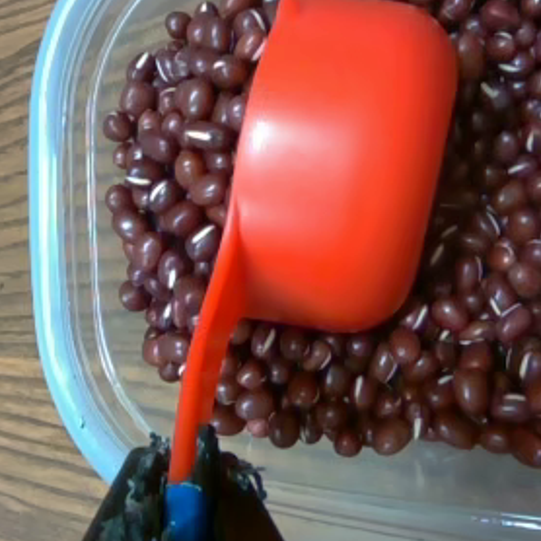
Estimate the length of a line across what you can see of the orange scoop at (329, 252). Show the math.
Actual size ≈ 3.3 cm
Edge pixels: (226, 228), (415, 272)
Apparent size = √((415 − 226)² + (272 − 228)²) = 194 px
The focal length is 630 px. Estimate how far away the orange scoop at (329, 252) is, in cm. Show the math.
Depth = focal length × actual size ÷ apparent size = 630 × 3.3 ÷ 194 = 10.7 cm
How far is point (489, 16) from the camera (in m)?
0.12
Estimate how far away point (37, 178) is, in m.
0.12
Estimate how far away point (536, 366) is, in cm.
10.9
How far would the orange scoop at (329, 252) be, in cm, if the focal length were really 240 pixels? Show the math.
Depth = focal length × actual size ÷ apparent size = 240 × 3.3 ÷ 194 = 4.1 cm
